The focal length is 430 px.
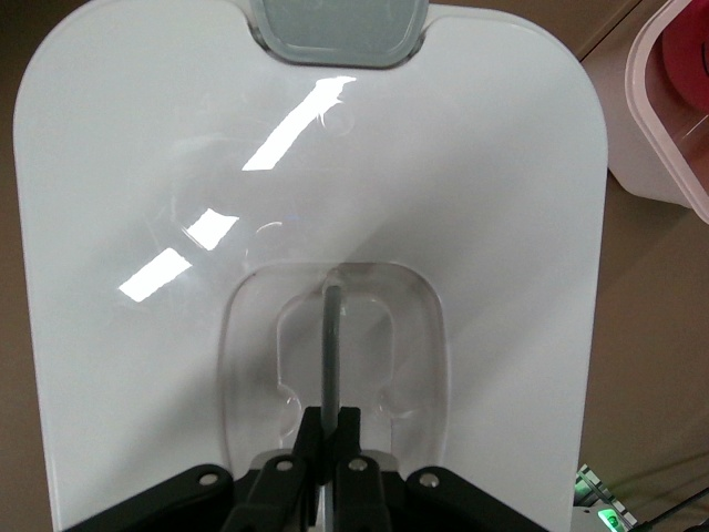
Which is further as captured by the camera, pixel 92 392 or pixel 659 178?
pixel 659 178

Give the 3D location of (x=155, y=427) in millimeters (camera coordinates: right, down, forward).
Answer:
(-83, 64, 175)

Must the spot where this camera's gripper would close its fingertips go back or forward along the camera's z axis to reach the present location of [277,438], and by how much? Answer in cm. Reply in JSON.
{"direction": "forward", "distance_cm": 2.4}

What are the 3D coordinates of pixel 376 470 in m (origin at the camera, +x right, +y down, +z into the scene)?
(0.005, 0.054, 0.116)

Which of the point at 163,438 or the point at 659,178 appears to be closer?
the point at 163,438

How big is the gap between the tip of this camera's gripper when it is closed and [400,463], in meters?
0.049

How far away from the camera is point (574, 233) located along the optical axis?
18.0cm

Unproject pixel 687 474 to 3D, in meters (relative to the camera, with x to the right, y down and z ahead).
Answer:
(0.530, 0.328, 0.686)

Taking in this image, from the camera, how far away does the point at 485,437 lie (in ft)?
0.626

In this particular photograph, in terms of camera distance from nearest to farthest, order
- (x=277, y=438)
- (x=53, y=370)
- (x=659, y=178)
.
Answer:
(x=53, y=370), (x=277, y=438), (x=659, y=178)

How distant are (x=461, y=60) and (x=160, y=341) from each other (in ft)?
0.537

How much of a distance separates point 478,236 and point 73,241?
157 mm

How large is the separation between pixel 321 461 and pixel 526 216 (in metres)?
0.125

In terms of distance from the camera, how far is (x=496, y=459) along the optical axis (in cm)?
19.3

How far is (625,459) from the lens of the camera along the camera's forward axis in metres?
0.658

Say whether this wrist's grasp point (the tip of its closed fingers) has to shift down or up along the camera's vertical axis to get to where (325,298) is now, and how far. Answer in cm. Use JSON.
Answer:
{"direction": "up", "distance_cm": 5.2}

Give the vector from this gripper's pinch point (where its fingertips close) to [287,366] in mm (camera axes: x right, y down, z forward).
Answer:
(-20, -21, 20)

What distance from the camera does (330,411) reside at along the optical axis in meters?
0.149

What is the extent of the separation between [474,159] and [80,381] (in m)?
0.179

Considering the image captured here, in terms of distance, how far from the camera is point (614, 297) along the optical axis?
22.99 inches

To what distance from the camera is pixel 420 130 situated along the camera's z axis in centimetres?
17.1

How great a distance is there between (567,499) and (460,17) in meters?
0.217

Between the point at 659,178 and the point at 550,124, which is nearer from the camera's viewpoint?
the point at 550,124

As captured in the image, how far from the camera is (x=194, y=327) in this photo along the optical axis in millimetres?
175

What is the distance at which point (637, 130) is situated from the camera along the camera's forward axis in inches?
15.53

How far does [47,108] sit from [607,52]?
1.581 feet

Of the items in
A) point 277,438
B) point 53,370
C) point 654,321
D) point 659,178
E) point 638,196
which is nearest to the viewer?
point 53,370
